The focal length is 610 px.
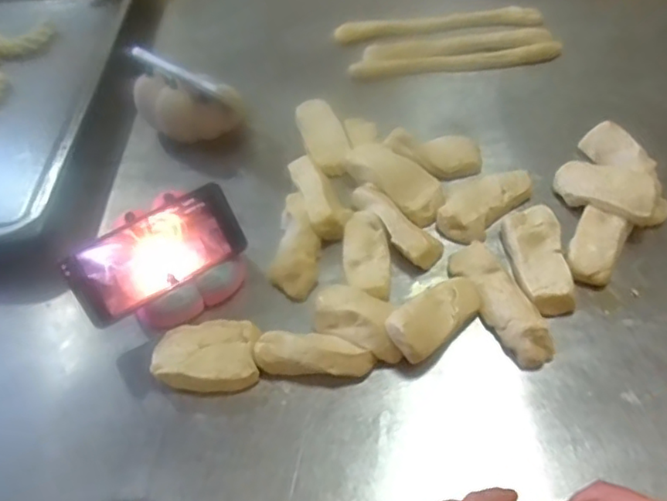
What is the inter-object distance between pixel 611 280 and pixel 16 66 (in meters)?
0.85

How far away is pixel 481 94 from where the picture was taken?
2.603ft

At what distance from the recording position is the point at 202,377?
54.4 cm

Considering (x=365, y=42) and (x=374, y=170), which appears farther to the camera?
(x=365, y=42)

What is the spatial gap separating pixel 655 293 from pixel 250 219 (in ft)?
1.40

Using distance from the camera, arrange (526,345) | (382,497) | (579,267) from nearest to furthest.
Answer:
(382,497)
(526,345)
(579,267)

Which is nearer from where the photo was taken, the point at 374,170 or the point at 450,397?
the point at 450,397

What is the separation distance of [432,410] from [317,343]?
11.7 centimetres

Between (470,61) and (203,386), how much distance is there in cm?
55.3

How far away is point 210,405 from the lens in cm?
54.9

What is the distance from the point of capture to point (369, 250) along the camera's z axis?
0.62m

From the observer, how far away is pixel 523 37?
0.83m

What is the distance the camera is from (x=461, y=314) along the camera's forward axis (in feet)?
1.85

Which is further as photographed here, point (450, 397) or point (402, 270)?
point (402, 270)

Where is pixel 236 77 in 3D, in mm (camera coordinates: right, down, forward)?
(-143, -254, 899)

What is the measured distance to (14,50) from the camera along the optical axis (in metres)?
0.91

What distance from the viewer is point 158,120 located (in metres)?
0.77

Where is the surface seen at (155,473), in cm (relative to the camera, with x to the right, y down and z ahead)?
(-15.1, 19.0, 52.1)

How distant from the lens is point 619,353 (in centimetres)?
54.6

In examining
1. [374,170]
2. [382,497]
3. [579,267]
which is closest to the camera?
[382,497]

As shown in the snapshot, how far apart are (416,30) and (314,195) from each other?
35.9cm

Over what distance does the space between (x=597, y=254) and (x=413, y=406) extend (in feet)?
0.78

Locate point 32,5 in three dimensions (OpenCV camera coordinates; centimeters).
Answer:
(-49.7, -40.6, 101.7)
